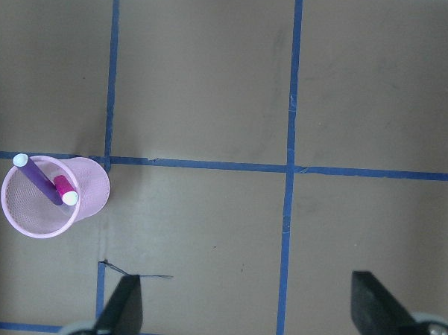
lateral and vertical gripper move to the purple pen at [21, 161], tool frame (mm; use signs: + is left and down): (190, -36)
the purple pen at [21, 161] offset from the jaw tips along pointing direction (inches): 6.2
